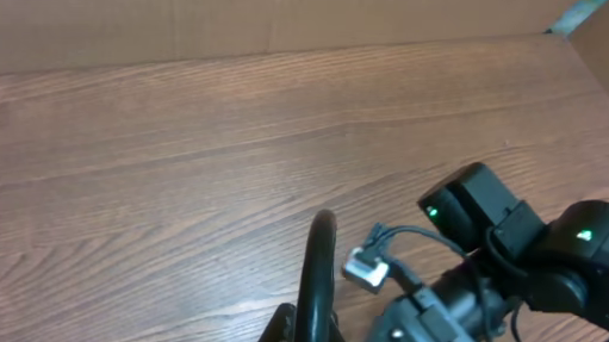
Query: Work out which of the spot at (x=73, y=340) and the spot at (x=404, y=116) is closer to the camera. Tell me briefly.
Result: The spot at (x=73, y=340) is closest.
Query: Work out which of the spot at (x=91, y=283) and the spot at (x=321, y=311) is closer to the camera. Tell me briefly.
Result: The spot at (x=321, y=311) is closest.
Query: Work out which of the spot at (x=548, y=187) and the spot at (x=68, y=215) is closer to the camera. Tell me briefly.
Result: The spot at (x=68, y=215) is closest.
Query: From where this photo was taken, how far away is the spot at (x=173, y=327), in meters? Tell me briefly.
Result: Depth: 0.429 m.
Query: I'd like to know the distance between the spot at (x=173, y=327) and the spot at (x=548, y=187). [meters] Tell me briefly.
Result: 0.646 m
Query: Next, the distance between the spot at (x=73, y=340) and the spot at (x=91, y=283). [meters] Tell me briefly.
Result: Straight line: 0.060 m.
